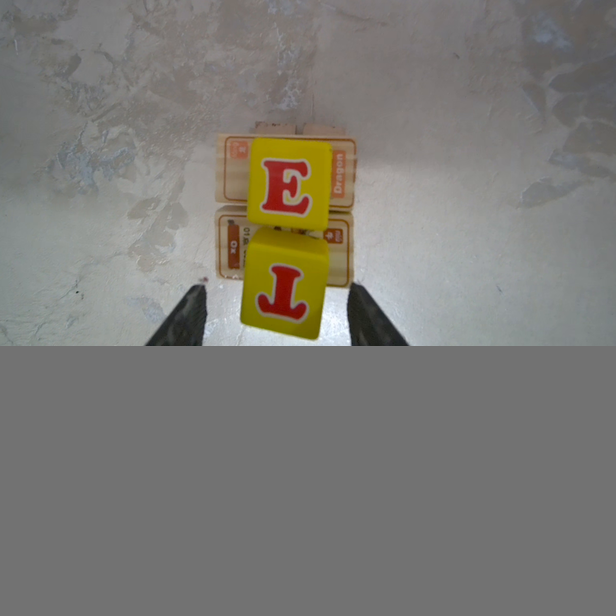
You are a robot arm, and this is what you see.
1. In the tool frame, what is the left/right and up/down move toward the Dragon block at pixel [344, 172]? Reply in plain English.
The in-plane displacement between the gripper axis and the Dragon block at pixel [344, 172] amounts to 0.029 m to the right and 0.030 m up.
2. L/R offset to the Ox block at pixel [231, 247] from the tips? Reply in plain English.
The horizontal offset in the image from the tool tip to the Ox block at pixel [231, 247] is 0.019 m to the left.
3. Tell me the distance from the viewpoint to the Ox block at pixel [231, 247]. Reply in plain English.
The camera is separated from the Ox block at pixel [231, 247] by 0.119 m.
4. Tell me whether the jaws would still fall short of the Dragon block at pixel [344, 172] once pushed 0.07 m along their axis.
No
